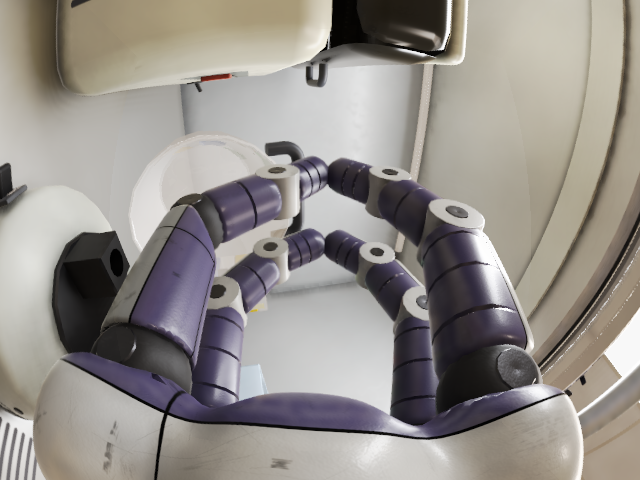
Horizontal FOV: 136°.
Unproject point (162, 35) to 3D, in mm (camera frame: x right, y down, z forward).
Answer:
(-95, -123, 109)

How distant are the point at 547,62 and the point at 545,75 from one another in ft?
0.09

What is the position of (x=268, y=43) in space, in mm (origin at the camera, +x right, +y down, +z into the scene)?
(-32, -123, 134)

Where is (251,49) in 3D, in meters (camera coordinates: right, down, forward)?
(-0.043, -0.120, 0.137)

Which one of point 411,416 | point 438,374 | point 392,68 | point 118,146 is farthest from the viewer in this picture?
point 392,68

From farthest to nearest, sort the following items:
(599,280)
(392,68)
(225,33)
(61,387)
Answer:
(392,68), (599,280), (225,33), (61,387)

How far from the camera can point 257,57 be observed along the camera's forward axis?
0.474ft

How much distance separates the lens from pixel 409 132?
692 millimetres

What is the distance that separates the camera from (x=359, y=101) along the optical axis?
2.012ft

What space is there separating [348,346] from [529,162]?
64.6 cm

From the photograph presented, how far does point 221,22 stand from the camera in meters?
0.12

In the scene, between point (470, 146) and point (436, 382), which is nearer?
point (436, 382)

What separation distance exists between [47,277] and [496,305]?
6.53 inches

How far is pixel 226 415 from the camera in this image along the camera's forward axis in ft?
0.12

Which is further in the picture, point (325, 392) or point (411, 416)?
point (325, 392)

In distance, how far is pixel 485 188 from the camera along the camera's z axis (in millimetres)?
510

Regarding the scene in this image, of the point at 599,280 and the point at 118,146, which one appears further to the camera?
the point at 599,280

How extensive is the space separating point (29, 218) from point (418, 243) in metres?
0.18

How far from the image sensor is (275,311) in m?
0.83

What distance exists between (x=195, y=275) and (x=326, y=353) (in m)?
0.70

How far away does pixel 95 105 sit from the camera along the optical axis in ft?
0.58

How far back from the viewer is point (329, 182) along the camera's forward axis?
17.6cm

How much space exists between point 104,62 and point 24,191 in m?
0.10
